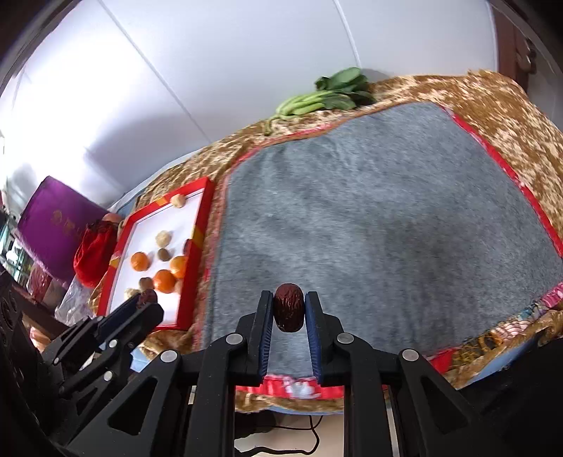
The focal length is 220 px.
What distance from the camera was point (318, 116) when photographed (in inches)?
14.09

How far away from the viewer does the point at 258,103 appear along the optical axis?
1.310ft

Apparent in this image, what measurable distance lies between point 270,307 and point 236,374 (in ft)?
0.140

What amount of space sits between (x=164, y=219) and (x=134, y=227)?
0.131m

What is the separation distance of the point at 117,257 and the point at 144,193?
0.193 meters

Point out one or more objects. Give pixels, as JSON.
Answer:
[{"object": "purple box", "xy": [56, 218]}, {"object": "red pouch", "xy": [93, 253]}]

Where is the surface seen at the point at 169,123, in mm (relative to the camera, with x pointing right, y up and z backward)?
(-289, 290, -420)

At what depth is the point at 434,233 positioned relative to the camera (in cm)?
16.0

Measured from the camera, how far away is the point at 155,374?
5.3 cm

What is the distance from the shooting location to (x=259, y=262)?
238 millimetres

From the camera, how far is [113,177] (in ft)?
1.798

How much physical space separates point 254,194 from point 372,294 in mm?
217

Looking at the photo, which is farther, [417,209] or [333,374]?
[417,209]

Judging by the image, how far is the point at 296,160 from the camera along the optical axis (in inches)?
11.82

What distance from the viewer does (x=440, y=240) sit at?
6.09 inches

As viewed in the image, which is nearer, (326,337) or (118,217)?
(326,337)

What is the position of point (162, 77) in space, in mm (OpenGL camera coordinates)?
(-273, 358, -313)

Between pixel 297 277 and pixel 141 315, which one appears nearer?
pixel 141 315
